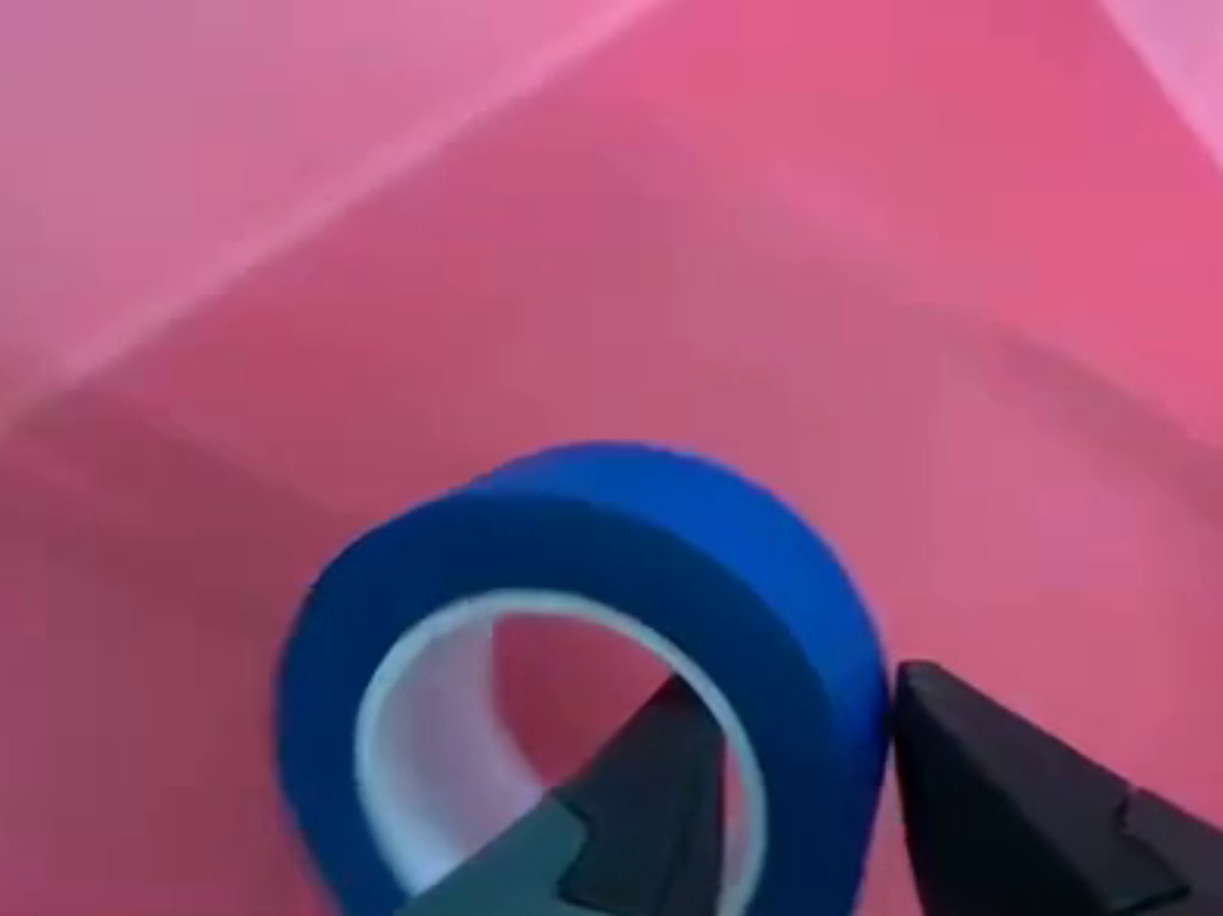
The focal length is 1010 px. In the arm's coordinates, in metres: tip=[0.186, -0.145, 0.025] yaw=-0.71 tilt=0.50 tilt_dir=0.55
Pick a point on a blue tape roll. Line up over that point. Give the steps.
Blue tape roll: at (574, 722)
Where the gripper would land: (834, 716)
Error right in the image ≈ -0.028 m
Error up in the image ≈ -0.003 m
Image right, in the arm's axes = (cos(yaw), sin(yaw)) = (cos(-0.71), sin(-0.71)) = (0.758, -0.652)
Image up, in the arm's axes = (-sin(yaw), cos(yaw)) = (0.652, 0.758)
Move = error right × image right + error up × image up = -0.028 × (0.758, -0.652) + (-0.003) × (0.652, 0.758) = (-0.023, 0.016) m
New position = tip + move = (0.186, -0.145) + (-0.023, 0.016) = (0.163, -0.129) m
Distance to move = √((-0.023)² + 0.016²) = 0.028 m
Lined up already (within 0.02 m)? 0.028 ≥ 0.02, so no
